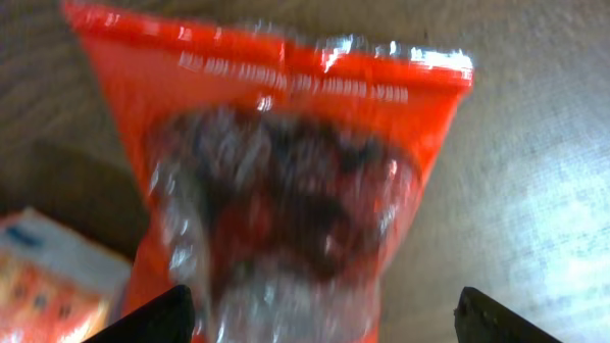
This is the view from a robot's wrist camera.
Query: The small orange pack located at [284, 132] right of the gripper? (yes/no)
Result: No
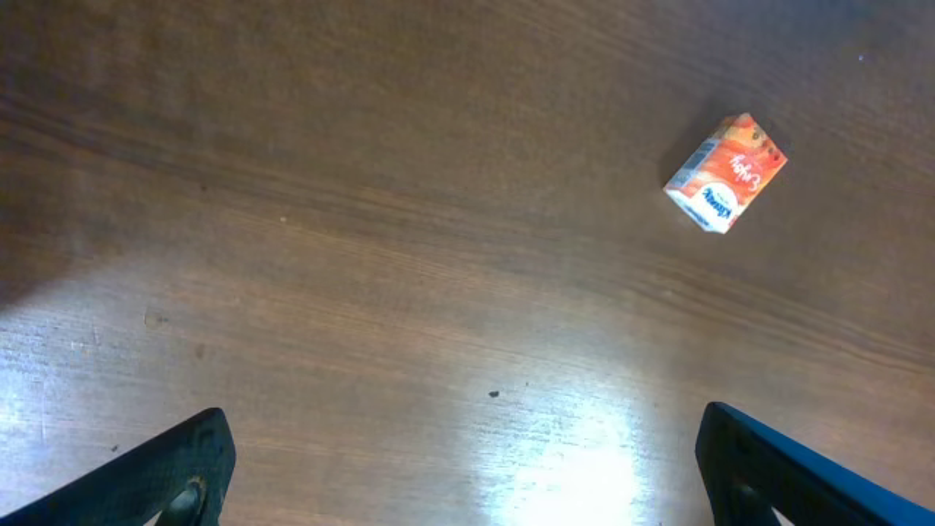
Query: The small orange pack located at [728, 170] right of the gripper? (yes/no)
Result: Yes
